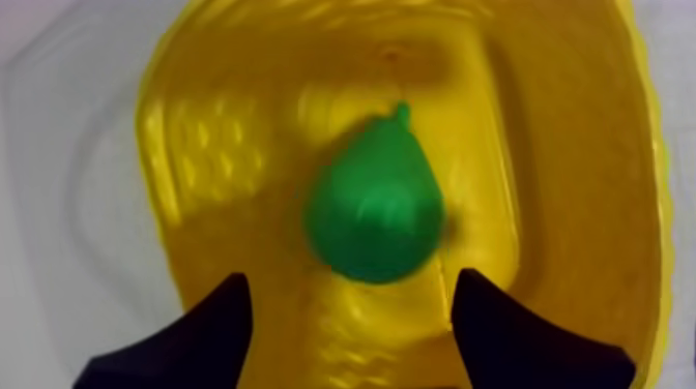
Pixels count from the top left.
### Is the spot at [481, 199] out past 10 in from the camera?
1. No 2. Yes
1

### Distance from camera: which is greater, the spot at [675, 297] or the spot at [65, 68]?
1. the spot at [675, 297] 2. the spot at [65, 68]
2

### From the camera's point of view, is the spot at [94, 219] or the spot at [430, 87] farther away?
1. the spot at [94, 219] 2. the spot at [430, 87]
1

